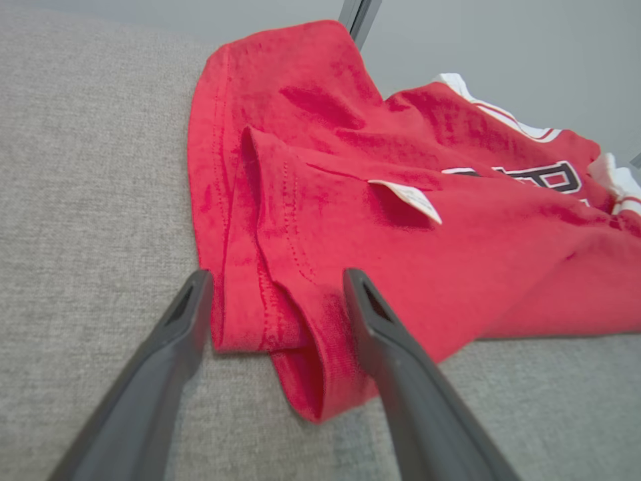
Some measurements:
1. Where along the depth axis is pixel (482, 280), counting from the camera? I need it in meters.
The depth is 0.142m.
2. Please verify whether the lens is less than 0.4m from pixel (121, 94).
yes
